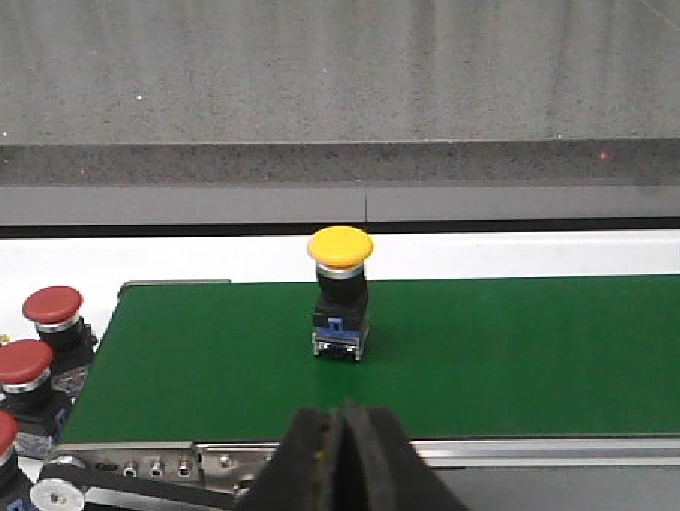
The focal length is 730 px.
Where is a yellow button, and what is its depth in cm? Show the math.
Position in the image: (337, 246)
Opposite edges: (307, 247), (372, 247)
Apparent size = 372 - 307 = 65 px
Actual size ≈ 3.6 cm
Distance = focal length × actual size / apparent size = 730 × 3.6 / 65 = 40.4 cm
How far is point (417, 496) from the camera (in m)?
0.088
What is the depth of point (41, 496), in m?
0.381
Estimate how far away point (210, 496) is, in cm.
39.0
